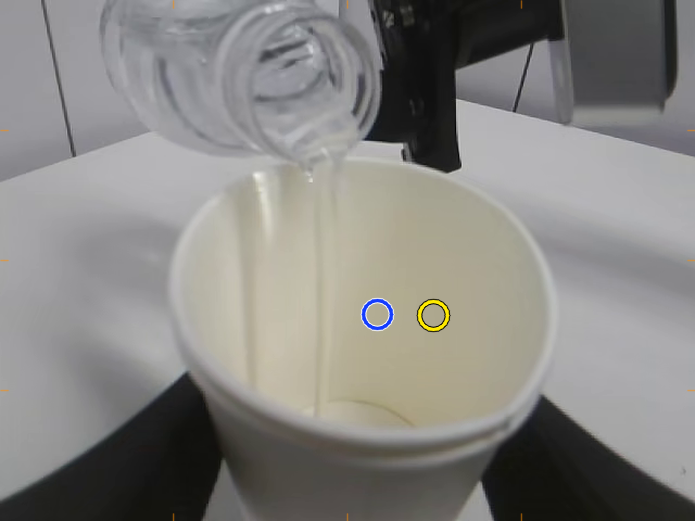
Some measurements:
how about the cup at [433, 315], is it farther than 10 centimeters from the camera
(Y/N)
Y.
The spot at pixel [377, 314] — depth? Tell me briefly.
About 14.4 centimeters from the camera.
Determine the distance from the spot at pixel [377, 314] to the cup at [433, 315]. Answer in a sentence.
The distance is about 1.7 centimeters.
